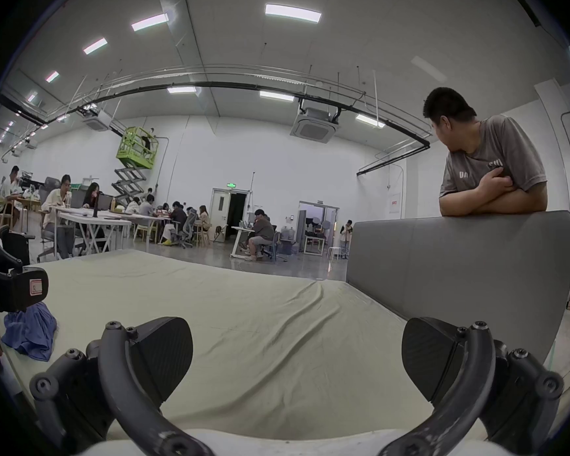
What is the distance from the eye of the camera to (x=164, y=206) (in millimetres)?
5680

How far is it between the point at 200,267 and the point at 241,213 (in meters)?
6.139

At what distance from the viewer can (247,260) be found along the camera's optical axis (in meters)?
4.494

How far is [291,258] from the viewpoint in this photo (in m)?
5.877

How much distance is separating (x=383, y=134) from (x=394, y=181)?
2237 mm

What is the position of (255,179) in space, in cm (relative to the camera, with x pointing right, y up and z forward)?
(-118.5, 191.3, 716.2)

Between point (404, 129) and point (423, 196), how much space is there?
4.037 meters

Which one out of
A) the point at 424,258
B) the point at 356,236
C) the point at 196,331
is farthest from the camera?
the point at 356,236

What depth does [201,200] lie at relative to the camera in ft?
22.572

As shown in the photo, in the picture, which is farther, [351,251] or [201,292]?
[351,251]

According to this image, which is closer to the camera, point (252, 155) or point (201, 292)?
point (201, 292)

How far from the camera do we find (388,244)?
3.110ft

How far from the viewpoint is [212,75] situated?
4.228 metres

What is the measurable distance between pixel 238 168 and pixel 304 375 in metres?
7.474

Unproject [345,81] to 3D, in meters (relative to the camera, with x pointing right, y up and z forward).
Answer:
(1.662, 4.219, 4.102)

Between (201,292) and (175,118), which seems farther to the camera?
(175,118)

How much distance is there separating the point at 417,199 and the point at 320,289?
7804 mm

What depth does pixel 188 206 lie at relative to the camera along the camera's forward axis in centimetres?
680.4

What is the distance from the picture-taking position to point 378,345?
51.8cm

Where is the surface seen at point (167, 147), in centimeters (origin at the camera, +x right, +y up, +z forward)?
(-510.4, 343.1, 660.8)

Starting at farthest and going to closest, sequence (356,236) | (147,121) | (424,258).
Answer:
1. (147,121)
2. (356,236)
3. (424,258)

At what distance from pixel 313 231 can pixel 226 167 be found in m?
4.399

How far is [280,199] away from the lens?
7.295 meters
